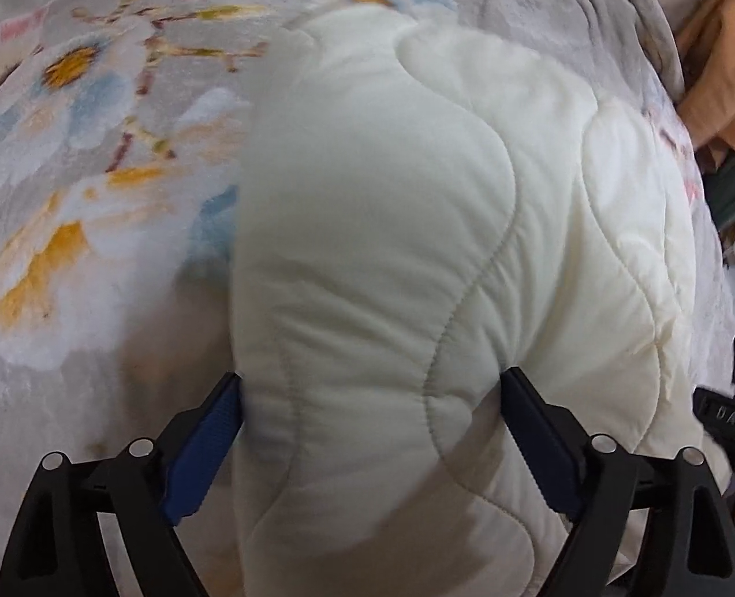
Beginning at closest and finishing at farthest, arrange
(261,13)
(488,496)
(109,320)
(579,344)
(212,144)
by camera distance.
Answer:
(488,496) → (579,344) → (109,320) → (212,144) → (261,13)

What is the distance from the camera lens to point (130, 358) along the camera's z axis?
16.6 cm

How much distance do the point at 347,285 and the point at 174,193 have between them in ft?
0.505

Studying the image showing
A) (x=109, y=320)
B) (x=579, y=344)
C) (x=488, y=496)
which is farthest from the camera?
(x=109, y=320)

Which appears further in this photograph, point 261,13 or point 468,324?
point 261,13

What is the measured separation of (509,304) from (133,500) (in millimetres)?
123

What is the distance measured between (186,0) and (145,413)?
372 millimetres

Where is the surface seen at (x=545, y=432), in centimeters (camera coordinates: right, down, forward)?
(4.8, 3.7, 8.3)

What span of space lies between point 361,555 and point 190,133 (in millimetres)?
255

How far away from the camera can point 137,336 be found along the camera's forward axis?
0.558 ft

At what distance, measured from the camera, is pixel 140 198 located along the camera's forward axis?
0.613 ft

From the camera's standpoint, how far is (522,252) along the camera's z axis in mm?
119

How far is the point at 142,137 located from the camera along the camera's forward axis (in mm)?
195

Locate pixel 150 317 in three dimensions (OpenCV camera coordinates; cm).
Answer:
(-12.2, 1.2, 17.4)

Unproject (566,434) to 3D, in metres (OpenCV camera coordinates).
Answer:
(0.052, 0.036, 0.078)

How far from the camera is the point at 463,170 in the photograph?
0.383 ft

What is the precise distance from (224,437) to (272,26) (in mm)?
319

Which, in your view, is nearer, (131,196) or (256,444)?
(256,444)

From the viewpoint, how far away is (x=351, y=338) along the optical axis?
108mm

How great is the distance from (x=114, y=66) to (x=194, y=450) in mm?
321

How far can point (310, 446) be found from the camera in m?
0.103

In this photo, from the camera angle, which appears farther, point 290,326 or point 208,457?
point 290,326

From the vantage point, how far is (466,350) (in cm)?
11.2
